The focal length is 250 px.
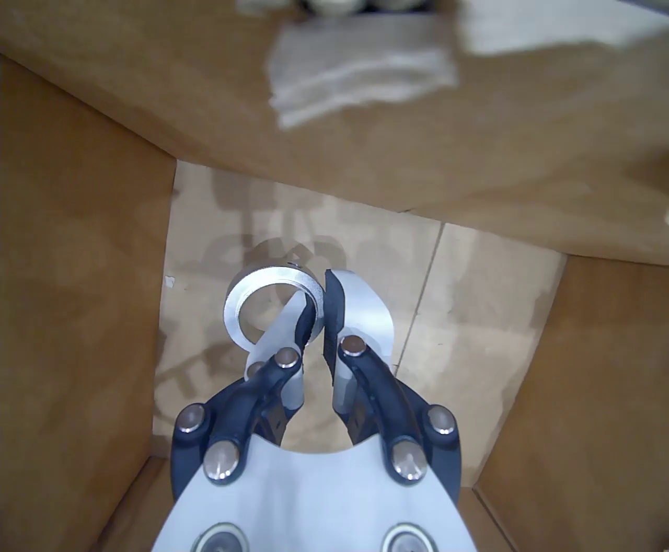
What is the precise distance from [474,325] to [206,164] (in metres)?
0.223

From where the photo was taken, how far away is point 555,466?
0.165m

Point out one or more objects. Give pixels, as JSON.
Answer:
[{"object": "glinting silver metal ring", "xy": [233, 313]}]

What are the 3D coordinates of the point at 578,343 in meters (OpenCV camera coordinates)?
(0.177, 0.045, 0.168)

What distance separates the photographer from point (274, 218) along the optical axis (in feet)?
0.565

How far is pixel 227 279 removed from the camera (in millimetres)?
179

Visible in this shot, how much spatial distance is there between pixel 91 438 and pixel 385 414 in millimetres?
157

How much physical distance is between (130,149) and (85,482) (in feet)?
0.564

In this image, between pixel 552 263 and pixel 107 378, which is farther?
pixel 552 263

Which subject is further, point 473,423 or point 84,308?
point 473,423

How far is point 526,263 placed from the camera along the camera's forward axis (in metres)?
0.187

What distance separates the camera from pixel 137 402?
0.169m

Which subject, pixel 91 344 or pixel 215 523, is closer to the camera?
pixel 215 523

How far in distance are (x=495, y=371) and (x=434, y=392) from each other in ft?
0.176

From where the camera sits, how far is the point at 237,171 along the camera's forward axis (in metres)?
0.162

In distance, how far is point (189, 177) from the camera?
0.165m

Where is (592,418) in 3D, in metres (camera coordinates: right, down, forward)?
(0.169, 0.088, 0.148)

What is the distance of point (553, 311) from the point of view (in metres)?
0.191
